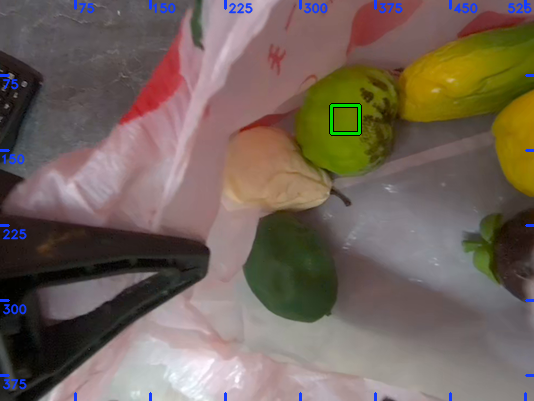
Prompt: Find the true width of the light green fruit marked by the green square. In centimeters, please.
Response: 6.7 centimeters

